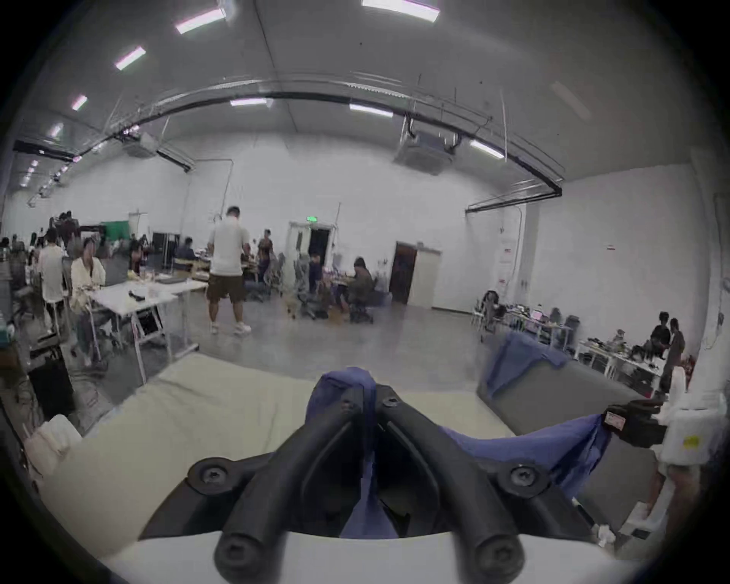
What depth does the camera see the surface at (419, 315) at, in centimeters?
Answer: Roughly 621.3 cm
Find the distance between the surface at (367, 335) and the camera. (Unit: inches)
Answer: Roughly 149.2 in
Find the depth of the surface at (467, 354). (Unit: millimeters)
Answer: Roughly 3590 mm
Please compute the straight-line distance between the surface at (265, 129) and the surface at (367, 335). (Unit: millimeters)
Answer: Roughly 7574 mm
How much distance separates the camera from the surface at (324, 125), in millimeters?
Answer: Roughly 5421 mm
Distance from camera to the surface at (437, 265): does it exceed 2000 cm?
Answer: No
